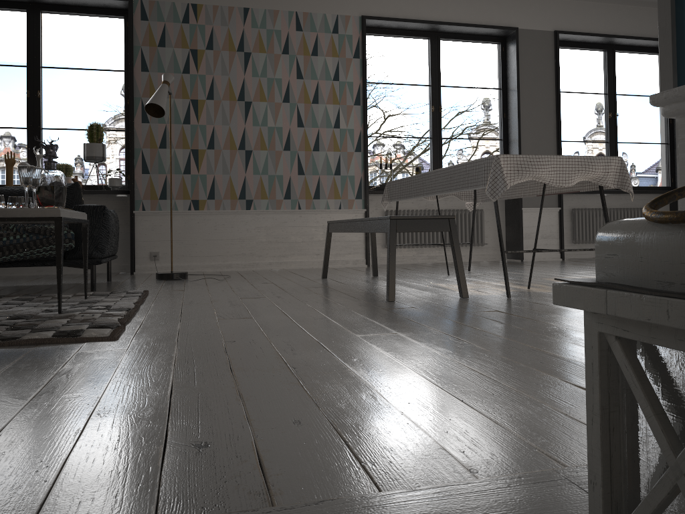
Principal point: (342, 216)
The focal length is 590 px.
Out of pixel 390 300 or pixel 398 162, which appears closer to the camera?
pixel 390 300

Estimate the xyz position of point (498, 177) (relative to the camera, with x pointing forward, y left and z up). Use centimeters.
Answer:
(319, -84, 21)

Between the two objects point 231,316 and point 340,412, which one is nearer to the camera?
point 340,412

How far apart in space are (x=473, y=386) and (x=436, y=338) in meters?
0.62

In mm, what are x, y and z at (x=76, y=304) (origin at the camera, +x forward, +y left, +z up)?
(3104, 1394, -463)

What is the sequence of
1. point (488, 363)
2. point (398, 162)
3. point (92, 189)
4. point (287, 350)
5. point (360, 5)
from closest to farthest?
point (488, 363) < point (287, 350) < point (92, 189) < point (360, 5) < point (398, 162)

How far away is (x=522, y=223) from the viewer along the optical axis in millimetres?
6582

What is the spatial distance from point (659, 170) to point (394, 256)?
47.4 meters

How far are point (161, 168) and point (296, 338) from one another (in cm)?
398

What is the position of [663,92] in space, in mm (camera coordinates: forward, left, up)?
(930, -505, 194)

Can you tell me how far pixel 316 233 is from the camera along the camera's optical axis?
6.03 metres

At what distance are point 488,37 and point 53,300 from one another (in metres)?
5.43

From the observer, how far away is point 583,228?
7024 millimetres

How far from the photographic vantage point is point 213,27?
584cm

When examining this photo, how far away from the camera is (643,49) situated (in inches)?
288

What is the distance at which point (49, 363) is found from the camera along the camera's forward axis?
1771 mm

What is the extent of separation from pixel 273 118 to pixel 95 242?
2.48 m

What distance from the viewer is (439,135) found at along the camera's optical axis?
662cm

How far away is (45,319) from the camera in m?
2.52

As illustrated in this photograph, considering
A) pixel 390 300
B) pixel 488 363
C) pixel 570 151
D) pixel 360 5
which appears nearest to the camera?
pixel 488 363

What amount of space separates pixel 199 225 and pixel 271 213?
2.34 ft

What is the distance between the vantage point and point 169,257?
568 cm
